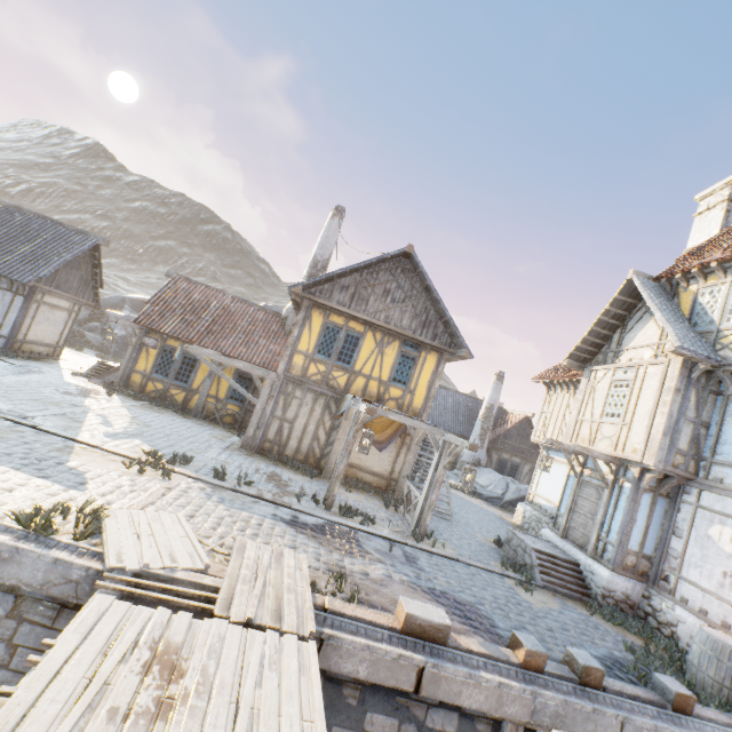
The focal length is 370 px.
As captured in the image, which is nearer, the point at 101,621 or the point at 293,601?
the point at 101,621

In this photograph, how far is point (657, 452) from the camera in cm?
955

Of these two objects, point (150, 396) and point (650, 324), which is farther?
point (150, 396)

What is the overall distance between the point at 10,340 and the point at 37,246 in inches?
160

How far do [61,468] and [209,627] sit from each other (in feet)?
16.8

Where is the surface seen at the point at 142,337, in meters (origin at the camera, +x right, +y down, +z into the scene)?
(-9.39, -1.18, 15.38)

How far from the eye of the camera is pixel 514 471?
83.7ft

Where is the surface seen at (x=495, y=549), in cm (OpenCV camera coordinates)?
(418, 591, 1177)

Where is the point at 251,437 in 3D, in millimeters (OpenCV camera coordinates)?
(-4127, 2567, 13141)

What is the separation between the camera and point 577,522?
11641 mm

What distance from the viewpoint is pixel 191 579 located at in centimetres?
470

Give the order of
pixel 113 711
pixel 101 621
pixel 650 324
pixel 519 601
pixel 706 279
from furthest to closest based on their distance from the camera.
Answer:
pixel 650 324 > pixel 706 279 > pixel 519 601 > pixel 101 621 > pixel 113 711

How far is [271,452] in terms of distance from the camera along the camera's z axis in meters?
13.2

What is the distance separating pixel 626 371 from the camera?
1164cm

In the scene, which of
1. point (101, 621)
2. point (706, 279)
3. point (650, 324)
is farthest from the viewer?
point (650, 324)

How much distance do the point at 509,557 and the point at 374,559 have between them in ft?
19.5

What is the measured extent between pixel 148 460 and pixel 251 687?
258 inches

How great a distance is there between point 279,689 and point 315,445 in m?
10.00

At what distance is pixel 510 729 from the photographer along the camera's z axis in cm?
511

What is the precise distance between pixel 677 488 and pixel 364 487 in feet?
30.1

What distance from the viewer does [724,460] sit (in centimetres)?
903

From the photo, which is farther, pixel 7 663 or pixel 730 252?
pixel 730 252

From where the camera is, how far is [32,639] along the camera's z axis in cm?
445
